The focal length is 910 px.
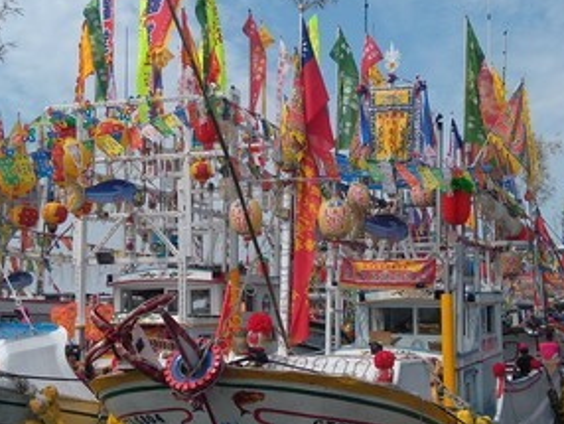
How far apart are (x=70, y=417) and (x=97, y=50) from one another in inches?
456

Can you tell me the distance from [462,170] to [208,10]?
6.20m

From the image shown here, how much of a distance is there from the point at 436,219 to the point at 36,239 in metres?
17.9

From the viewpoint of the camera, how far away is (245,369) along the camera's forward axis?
8.94 metres

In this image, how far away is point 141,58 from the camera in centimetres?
2022

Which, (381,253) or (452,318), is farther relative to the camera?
(381,253)

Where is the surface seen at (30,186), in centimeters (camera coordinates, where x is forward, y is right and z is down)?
(2103, -578, -59)

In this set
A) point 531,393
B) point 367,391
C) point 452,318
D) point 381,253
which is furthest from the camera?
point 381,253

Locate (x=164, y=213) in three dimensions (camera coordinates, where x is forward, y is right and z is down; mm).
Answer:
(17494, -2248, 35)

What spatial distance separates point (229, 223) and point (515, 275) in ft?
36.5

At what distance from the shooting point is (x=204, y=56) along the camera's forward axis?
16.9 metres

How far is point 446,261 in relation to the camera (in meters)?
12.5

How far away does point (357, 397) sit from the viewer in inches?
370

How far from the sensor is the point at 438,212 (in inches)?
514

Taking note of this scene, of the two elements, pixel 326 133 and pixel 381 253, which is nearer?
pixel 326 133

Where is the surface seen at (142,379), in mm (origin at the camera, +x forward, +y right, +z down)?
(9395, -1425, 1718)

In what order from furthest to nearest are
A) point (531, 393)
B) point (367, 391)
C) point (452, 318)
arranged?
1. point (531, 393)
2. point (452, 318)
3. point (367, 391)

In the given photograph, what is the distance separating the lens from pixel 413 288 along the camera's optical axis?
1346 cm

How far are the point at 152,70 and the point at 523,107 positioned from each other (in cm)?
815

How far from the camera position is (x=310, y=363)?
11909 mm

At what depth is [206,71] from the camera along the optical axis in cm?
1675

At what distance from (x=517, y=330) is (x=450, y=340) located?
33.3 ft

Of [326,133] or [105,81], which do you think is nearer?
[326,133]
